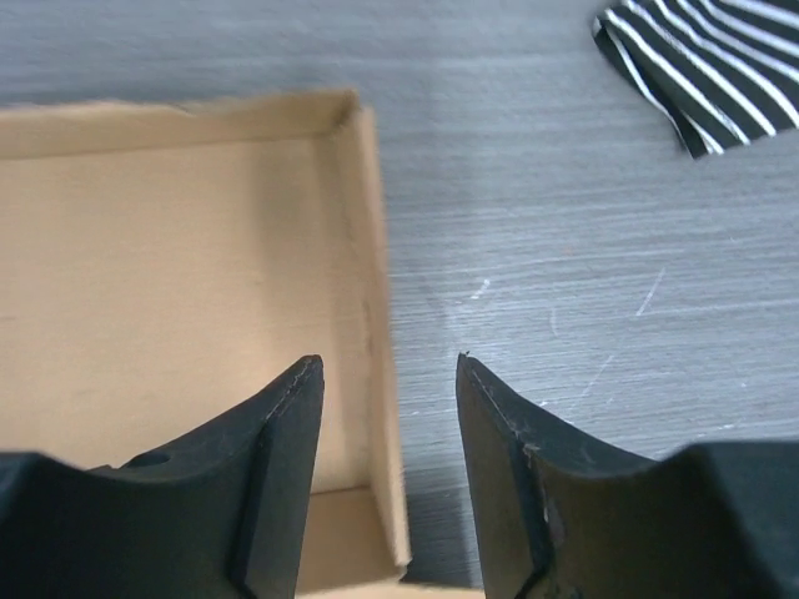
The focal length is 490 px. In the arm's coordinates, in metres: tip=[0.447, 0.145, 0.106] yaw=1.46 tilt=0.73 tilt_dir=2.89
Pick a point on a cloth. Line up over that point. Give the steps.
Cloth: at (714, 63)
Going straight down, the gripper lands at: (364, 312)
Offset right in the image ≈ 0.165 m
Offset up in the image ≈ 0.118 m
Image right, in the arm's axes = (cos(yaw), sin(yaw)) = (cos(1.46), sin(1.46)) = (0.111, 0.994)
Image up, in the arm's axes = (-sin(yaw), cos(yaw)) = (-0.994, 0.111)
Move = offset right × image right + offset up × image up = 0.165 × (0.111, 0.994) + 0.118 × (-0.994, 0.111) = (-0.099, 0.177) m
Target = tip + move = (0.447, 0.145) + (-0.099, 0.177) = (0.348, 0.322) m
Length of the move = √((-0.099)² + 0.177²) = 0.203 m
Lined up already (within 0.02 m)? 0.203 ≥ 0.02, so no
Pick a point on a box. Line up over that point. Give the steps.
Box: at (192, 246)
Going straight down, the gripper lands at: (364, 312)
Offset right in the image ≈ -0.079 m
Offset up in the image ≈ 0.032 m
Image right, in the arm's axes = (cos(yaw), sin(yaw)) = (cos(1.46), sin(1.46)) = (0.111, 0.994)
Image up, in the arm's axes = (-sin(yaw), cos(yaw)) = (-0.994, 0.111)
Move = offset right × image right + offset up × image up = -0.079 × (0.111, 0.994) + 0.032 × (-0.994, 0.111) = (-0.041, -0.075) m
Target = tip + move = (0.447, 0.145) + (-0.041, -0.075) = (0.406, 0.070) m
Length of the move = √((-0.041)² + (-0.075)²) = 0.085 m
Lined up already (within 0.02 m)? 0.085 ≥ 0.02, so no
